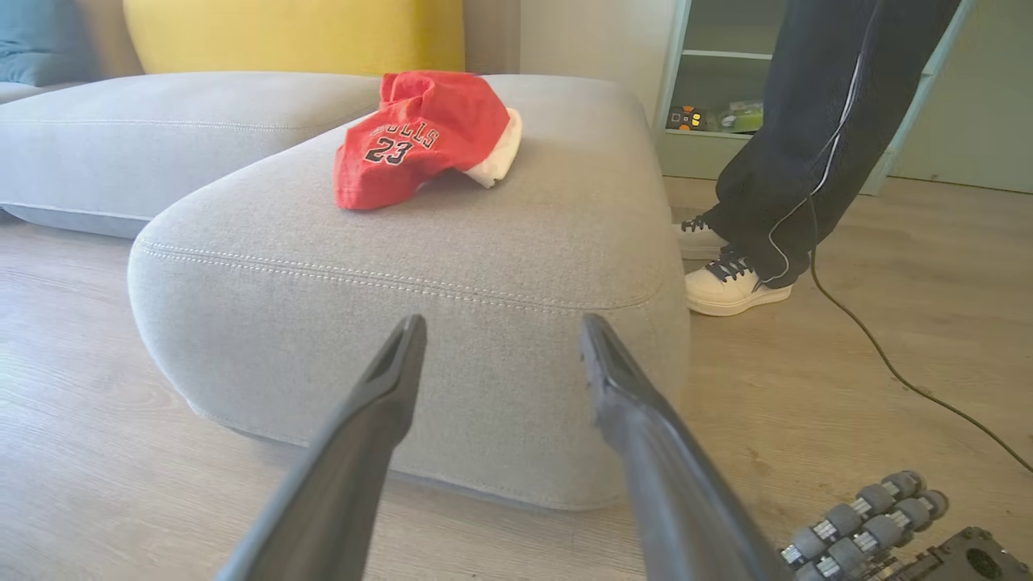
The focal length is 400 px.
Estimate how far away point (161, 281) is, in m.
0.363
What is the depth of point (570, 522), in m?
0.486
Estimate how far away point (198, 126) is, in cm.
75.4
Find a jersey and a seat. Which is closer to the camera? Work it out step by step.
Jersey: pixel (419, 137), depth ~ 35.3 cm
Seat: pixel (453, 265), depth ~ 31.6 cm
Comparison: 31.6 < 35.3
Closer to the camera: seat
